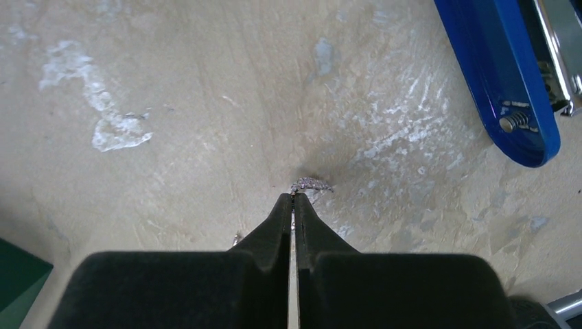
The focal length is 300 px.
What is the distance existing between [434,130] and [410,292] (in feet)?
0.44

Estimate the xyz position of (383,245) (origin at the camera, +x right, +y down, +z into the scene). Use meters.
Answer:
(0.051, 0.044, 0.174)

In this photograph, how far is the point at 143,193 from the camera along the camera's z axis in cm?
16.8

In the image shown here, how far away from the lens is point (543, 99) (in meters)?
0.10

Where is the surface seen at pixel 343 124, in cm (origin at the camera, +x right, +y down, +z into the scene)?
(2.3, -2.2, 14.9)

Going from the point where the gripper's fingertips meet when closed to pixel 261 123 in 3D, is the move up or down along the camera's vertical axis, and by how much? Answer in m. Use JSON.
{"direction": "up", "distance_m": 0.039}

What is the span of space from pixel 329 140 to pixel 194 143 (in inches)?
2.76

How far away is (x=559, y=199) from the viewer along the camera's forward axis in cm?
15.9

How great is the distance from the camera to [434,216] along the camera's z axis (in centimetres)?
16.6

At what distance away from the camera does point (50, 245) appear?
0.605ft

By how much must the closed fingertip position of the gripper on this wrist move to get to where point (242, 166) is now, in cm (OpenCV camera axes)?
(-2.7, -1.7, 1.0)

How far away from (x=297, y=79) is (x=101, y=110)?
0.333ft

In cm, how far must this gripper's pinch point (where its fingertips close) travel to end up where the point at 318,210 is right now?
2.4

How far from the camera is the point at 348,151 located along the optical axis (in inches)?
6.06

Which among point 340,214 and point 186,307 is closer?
point 186,307

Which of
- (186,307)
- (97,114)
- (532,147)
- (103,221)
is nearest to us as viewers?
(186,307)

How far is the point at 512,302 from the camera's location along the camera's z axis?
17.7cm

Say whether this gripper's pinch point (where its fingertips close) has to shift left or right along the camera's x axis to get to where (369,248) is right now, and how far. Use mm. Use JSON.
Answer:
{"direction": "right", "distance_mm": 44}

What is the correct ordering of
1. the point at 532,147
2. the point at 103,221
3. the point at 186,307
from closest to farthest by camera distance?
the point at 186,307, the point at 532,147, the point at 103,221

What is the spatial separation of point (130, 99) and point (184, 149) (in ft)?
0.12

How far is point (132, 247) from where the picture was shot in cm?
18.2

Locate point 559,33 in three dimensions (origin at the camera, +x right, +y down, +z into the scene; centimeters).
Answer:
(9.7, -5.1, 10.9)

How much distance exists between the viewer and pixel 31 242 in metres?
0.18

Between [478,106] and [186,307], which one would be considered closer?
[186,307]

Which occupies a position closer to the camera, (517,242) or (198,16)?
(198,16)

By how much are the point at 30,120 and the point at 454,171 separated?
224 millimetres

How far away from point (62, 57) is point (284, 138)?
0.11m
